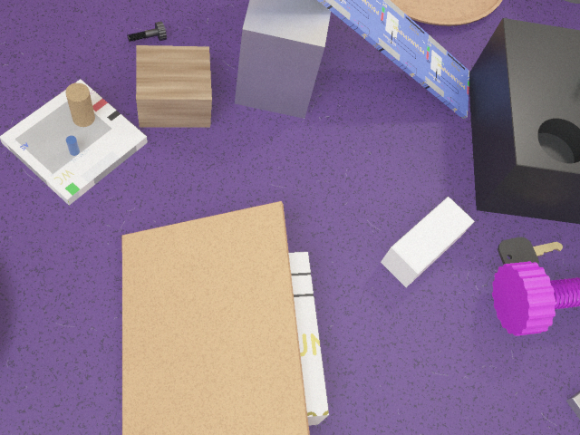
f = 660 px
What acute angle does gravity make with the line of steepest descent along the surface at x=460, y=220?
Roughly 90°
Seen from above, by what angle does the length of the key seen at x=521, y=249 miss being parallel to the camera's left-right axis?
Roughly 15°
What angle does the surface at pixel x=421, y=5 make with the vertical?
Roughly 90°
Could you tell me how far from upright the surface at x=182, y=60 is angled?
Roughly 90°
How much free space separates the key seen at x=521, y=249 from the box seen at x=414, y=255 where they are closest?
Roughly 3 cm
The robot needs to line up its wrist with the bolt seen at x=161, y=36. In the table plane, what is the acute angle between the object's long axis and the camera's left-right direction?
Roughly 23°
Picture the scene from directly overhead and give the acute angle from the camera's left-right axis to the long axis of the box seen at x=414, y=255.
Roughly 43°
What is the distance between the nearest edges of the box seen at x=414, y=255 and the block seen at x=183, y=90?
Roughly 16 cm
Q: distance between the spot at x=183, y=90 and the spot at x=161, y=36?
Roughly 8 cm
